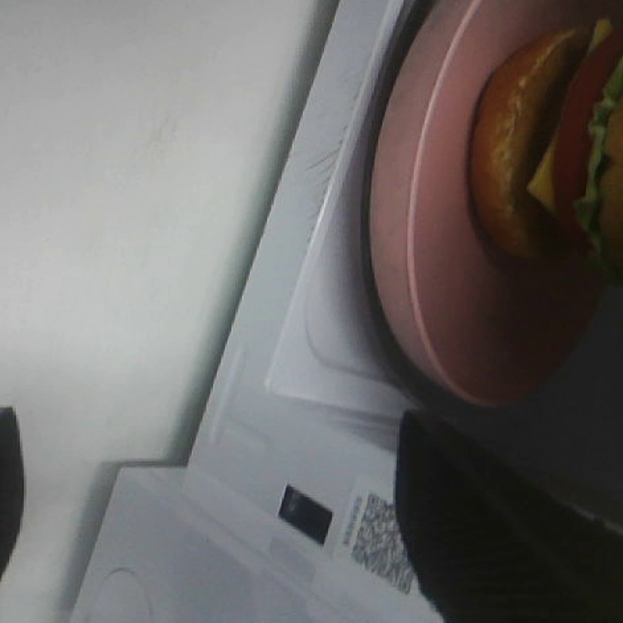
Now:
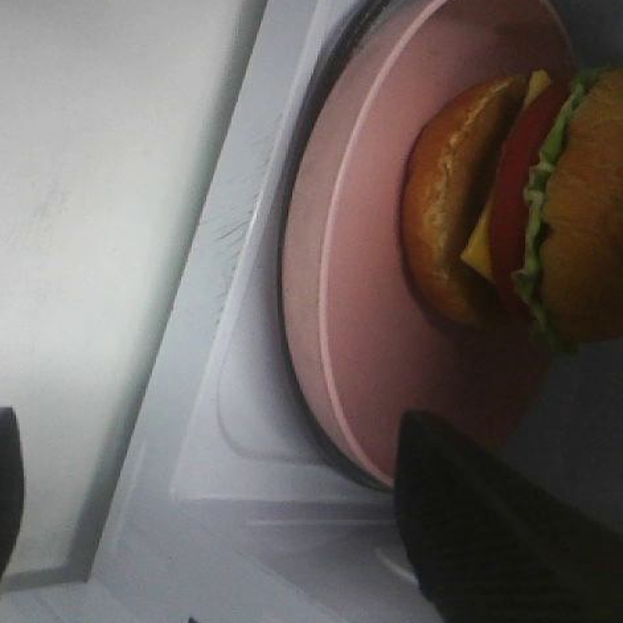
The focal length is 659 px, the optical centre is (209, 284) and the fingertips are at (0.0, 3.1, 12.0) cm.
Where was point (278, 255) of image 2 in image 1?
[365, 179]
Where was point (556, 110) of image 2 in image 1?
[619, 53]
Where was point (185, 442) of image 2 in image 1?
[279, 342]
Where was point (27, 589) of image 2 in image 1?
[139, 467]
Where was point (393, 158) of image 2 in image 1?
[468, 97]
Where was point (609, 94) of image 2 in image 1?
out of view
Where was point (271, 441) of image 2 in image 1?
[348, 356]
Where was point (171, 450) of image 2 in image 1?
[267, 348]
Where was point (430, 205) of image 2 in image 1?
[500, 142]
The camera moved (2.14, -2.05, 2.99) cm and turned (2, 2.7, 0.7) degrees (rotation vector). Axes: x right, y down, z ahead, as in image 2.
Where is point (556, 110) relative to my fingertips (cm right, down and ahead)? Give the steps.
In image 1: (619, 53)
Lens distortion: small
With the camera's turn undone = (619, 53) rotated by (-2, -2.7, -0.7) degrees = (570, 80)
Parallax in y = 80 - 110 = -30 px
Pixels from centre = 80 - 284 = -204 px
Depth = (focal length * move down - pixels from centre * move ahead) / parallax = (659 * (-2.05) - (-204) * 2.99) / (-30) = (-1350.95 - (-609.96)) / (-30) = -740.99 / (-30) = 24.7 cm
Right of the camera ~ 12.8 cm
Down from the camera ~ -6.4 cm
From the fingertips = (right, down, depth) - fingertips = (12.8, -6.4, 24.7) - (0.0, 3.1, 12.0) = (12.8, -9.5, 12.7) cm
Would closing now pinch that exact spot? no
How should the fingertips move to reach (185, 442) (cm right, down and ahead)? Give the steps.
In image 1: (279, 342)
Lens distortion: small
With the camera's turn undone = (279, 342) rotated by (-2, -2.7, -0.7) degrees = (249, 364)
Parallax in y = 364 - 442 = -78 px
Pixels from centre = 364 - 284 = 80 px
Depth = (focal length * move down - pixels from centre * move ahead) / parallax = (659 * (-2.05) - 80 * 2.99) / (-78) = (-1350.95 - 239.2) / (-78) = -1590.15 / (-78) = 20.4 cm
Right of the camera = (x - centre x) * depth / focal length = (185 - 209) * 20.4 / 659 = -0.7 cm
Down from the camera = (y - centre y) * depth / focal length = (442 - 284) * 20.4 / 659 = 4.9 cm
From the fingertips = (right, down, depth) - fingertips = (-0.7, 4.9, 20.4) - (0.0, 3.1, 12.0) = (-0.7, 1.8, 8.4) cm
Would closing now pinch that exact spot? no
